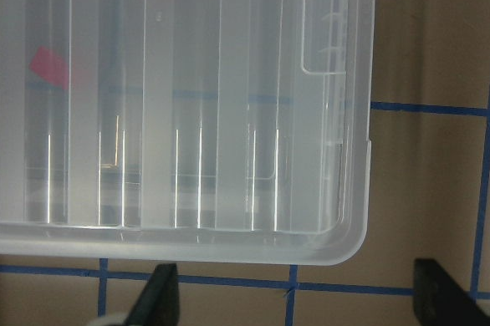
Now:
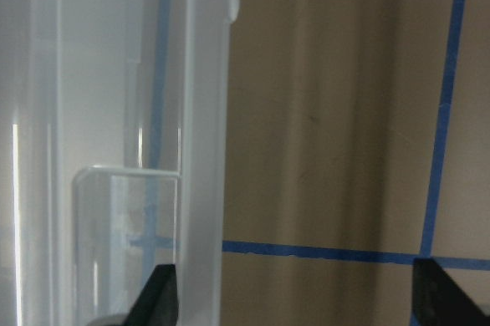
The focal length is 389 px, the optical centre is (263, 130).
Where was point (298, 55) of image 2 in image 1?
out of view
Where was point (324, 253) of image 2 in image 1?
[423, 109]
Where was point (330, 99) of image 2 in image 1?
[424, 3]
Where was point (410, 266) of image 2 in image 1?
[481, 117]
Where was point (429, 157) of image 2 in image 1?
out of view
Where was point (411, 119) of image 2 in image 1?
[478, 15]
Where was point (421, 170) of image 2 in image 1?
[486, 50]
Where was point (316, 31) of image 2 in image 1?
out of view
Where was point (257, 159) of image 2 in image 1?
[377, 44]
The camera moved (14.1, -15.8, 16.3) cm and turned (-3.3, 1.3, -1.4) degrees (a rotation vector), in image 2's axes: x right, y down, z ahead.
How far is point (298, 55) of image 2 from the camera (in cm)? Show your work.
In image 1: out of view, so can't triangulate
Estimated depth ≈ 31.4 cm
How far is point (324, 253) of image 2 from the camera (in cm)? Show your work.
In image 1: (423, 109)
Lens distortion: small
With the camera's turn undone = (423, 109) rotated by (3.3, -1.3, 1.4) degrees = (414, 91)
Shift in y = 91 - 253 = -162 px
Pixels from centre = 91 - 130 = -39 px
Depth = (focal length × move down - pixels from centre × move ahead) / shift = (389 × (-15.8) - (-39) × 16.3) / (-162) = (-6146.2 - (-635.7)) / (-162) = -5510.5 / (-162) = 34.0 cm
